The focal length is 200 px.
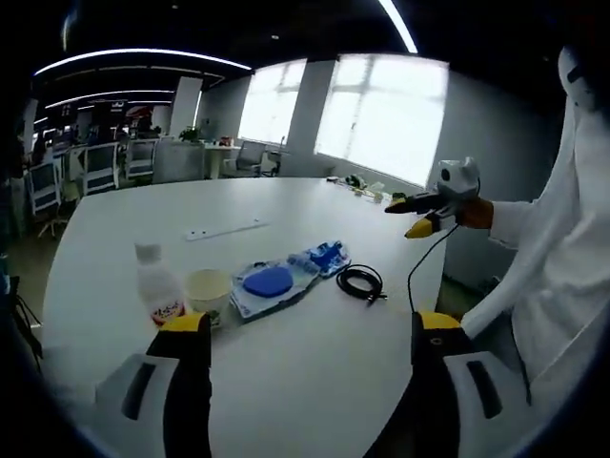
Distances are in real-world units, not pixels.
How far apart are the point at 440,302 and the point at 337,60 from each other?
146.19 inches

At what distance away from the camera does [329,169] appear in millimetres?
2935

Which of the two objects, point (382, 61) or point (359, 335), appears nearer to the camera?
point (359, 335)

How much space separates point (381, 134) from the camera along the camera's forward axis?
2364 millimetres

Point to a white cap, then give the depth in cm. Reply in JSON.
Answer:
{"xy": [148, 253], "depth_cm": 14.7}

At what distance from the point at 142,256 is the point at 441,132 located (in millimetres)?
2667

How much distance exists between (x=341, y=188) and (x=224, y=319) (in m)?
1.40

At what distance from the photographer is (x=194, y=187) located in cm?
86.7

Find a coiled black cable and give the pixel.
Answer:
[361, 281]

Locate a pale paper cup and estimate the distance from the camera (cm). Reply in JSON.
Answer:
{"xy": [209, 289], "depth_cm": 25.0}

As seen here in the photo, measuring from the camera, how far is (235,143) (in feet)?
13.76

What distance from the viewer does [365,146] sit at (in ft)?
8.35

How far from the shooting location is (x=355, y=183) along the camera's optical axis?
1905 millimetres

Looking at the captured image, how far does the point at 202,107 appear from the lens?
16.769 ft

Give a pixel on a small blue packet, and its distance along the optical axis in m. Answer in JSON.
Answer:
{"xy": [327, 256], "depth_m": 0.518}

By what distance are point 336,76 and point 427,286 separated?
325.5 cm

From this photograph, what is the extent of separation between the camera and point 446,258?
2.12 metres

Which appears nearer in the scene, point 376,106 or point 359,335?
point 359,335

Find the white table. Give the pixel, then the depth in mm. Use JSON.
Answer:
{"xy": [315, 383], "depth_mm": 222}

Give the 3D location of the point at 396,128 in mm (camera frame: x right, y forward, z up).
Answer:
(1104, 2223, 1282)

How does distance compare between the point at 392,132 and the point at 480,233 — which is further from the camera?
the point at 392,132

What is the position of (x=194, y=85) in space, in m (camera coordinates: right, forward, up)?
(-3.321, 3.945, 4.041)
